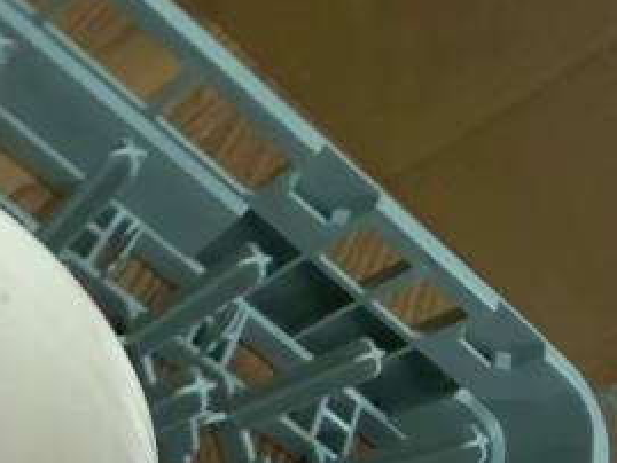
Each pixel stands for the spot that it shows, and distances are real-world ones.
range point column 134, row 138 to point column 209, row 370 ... 4 in
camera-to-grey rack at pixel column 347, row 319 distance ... 13 in
